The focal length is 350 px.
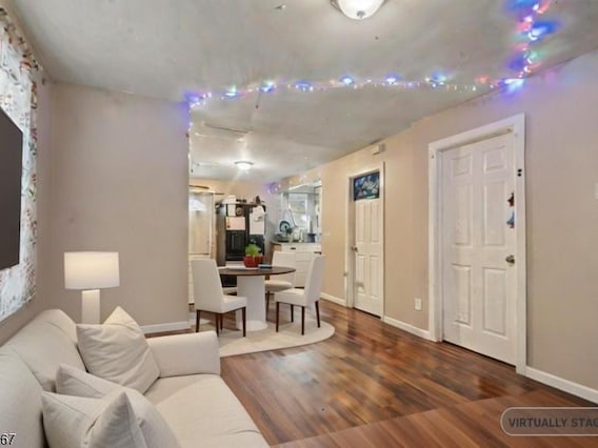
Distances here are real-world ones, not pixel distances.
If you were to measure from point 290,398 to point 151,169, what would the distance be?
2.74 meters

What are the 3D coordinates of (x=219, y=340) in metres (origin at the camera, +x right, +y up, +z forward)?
(-0.85, -1.24, 3.72)

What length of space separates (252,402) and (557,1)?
309 centimetres

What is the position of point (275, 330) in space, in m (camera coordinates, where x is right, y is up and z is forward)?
(-0.28, -1.25, 4.08)

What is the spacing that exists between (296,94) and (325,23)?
1137 millimetres

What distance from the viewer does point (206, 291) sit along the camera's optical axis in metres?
3.76

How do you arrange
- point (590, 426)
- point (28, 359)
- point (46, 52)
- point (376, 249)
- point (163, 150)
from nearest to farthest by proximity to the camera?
point (28, 359) < point (590, 426) < point (46, 52) < point (163, 150) < point (376, 249)

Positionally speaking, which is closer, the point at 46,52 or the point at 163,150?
the point at 46,52

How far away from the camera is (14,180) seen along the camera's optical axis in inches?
62.8

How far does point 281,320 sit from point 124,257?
6.82 feet

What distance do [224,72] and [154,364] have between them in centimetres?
232

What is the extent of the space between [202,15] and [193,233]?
467 cm

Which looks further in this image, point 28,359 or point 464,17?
point 464,17

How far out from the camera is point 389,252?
458 centimetres

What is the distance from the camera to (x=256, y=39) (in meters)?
2.45

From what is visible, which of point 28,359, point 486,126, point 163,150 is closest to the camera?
point 28,359

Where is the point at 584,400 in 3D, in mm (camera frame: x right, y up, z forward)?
(1995, -1232, 2460)

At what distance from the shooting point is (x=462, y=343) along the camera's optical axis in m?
3.59

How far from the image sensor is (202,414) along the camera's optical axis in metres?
1.45

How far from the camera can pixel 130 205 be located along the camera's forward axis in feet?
12.1

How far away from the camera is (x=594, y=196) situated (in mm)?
2467

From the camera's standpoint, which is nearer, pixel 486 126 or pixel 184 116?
pixel 486 126

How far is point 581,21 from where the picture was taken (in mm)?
2171
